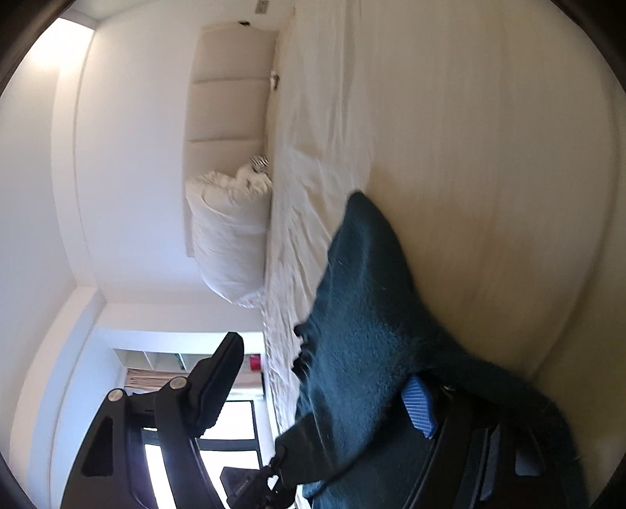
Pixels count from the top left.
Estimate depth: the padded headboard. Reply in plain English.
Answer:
47.0 in or so.
Does the camera see point (190, 105) at a greater distance than point (486, 375)?
Answer:
Yes.
depth of point (317, 327)
Reply in plain English.
Answer:
It's 11.6 in away.
Point to the white pillow.
Answer:
(230, 242)
